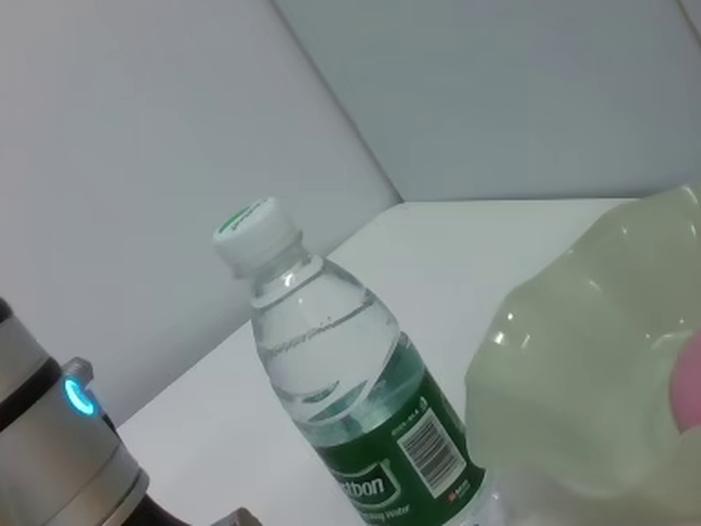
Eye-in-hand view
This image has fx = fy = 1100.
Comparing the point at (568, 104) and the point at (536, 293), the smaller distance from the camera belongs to the point at (536, 293).
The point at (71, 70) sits 0.86 m from the camera.
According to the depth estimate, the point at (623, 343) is 0.53 m from the camera.
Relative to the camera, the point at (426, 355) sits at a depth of 0.68 m.
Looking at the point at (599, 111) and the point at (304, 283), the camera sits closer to the point at (304, 283).
